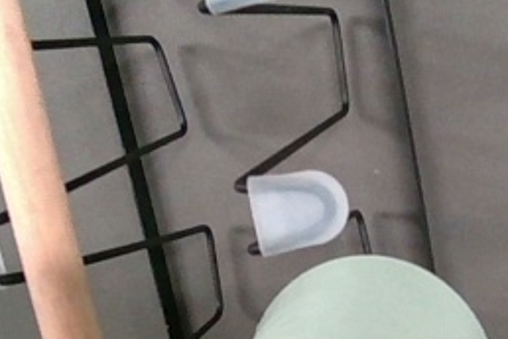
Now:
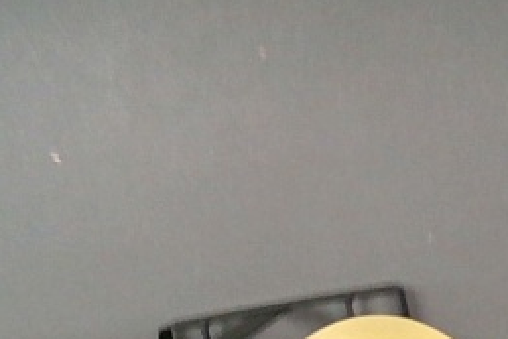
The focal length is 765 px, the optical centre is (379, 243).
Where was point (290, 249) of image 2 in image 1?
out of view
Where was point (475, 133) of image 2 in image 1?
out of view
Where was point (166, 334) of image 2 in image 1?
out of view
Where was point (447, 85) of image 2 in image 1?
out of view
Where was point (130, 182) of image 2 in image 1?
out of view
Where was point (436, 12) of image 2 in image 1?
out of view
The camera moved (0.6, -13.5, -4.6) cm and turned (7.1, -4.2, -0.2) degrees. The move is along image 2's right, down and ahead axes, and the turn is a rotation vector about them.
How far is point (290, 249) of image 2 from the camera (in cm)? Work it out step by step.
In image 1: out of view, so can't triangulate
Depth ≈ 38.6 cm
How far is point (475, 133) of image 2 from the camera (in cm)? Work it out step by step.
In image 1: out of view, so can't triangulate
Depth ≈ 35.9 cm
